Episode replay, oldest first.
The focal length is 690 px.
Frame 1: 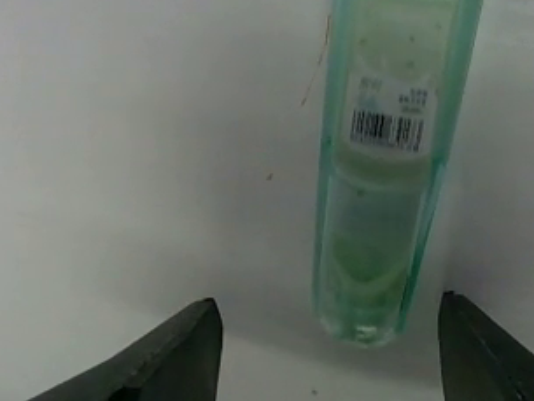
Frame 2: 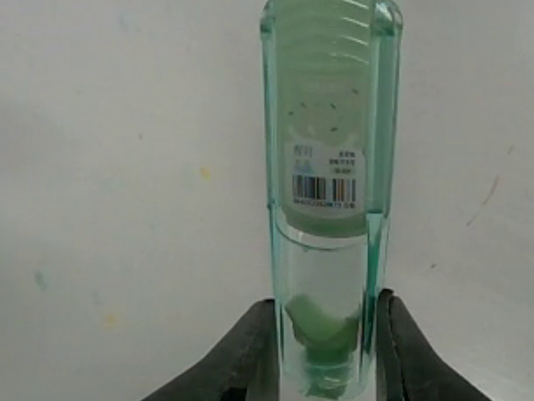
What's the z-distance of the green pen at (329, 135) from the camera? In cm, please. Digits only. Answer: 12.9
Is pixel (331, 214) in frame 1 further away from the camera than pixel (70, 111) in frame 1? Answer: no
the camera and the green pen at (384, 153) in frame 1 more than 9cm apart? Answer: yes
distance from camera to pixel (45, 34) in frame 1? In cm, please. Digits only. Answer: 16.1
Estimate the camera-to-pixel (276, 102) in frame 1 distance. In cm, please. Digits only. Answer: 14.7
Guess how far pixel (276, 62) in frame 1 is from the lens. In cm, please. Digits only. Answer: 14.4
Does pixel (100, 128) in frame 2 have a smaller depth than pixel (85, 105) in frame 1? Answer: no
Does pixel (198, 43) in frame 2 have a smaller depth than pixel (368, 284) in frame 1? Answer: no
